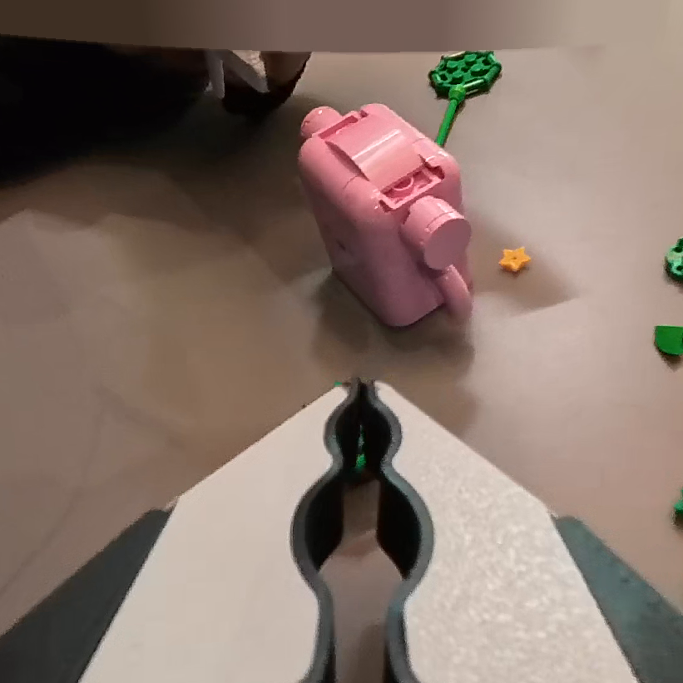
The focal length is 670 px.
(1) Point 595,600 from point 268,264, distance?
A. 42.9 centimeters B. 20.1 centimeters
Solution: B
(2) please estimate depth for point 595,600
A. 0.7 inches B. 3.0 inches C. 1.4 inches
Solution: B
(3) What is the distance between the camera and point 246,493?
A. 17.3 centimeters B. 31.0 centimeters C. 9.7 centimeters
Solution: C
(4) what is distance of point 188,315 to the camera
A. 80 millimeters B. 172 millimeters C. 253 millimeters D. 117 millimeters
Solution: C
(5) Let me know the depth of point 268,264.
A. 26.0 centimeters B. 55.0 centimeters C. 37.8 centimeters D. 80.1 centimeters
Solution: A
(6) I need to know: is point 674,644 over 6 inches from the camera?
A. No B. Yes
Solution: A
